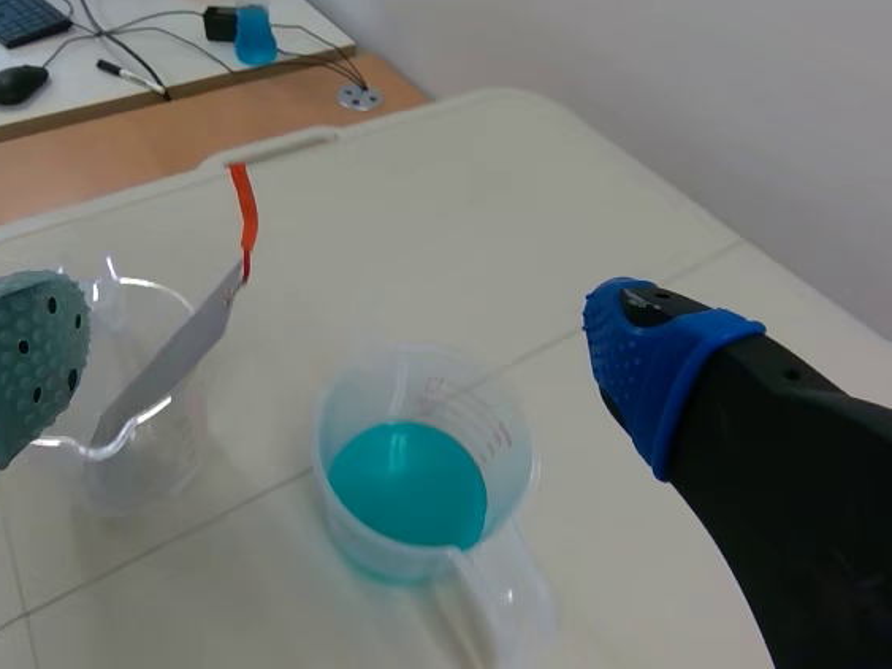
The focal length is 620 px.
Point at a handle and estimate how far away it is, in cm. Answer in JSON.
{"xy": [506, 582], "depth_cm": 30.2}
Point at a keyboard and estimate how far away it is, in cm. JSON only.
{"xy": [16, 18], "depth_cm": 101.3}
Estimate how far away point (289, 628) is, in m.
0.286
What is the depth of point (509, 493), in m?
0.274
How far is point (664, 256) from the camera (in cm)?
47.3
